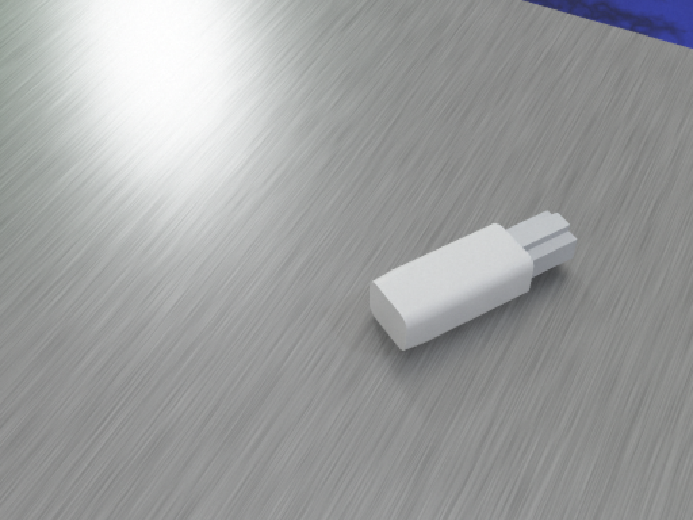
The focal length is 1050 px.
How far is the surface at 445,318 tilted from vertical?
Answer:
1°
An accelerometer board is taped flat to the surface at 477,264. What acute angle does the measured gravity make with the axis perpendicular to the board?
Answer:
0°
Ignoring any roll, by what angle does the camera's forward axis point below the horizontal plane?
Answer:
48°
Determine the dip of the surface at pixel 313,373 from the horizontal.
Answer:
0°
